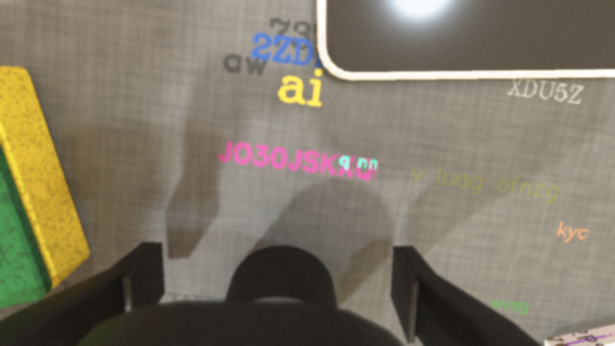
The gap from the gripper tips to the cylinder is around 1.4 cm.
The along-axis distance from the fingertips to pixel <586, 209> works out to 1.6 cm.
The gripper-frame move from the fingertips to pixel <207, 97> is 2.4 cm to the left, 5.7 cm up and 1.1 cm forward.
The depth of pixel <369, 190> is 15.6 cm.
To center on pixel <586, 209>, the arm must translate right.
With respect to the fingers, pixel <369, 190> is located on the right.
Seen from the hand camera, aiming at pixel <369, 190> calls for a shift up.
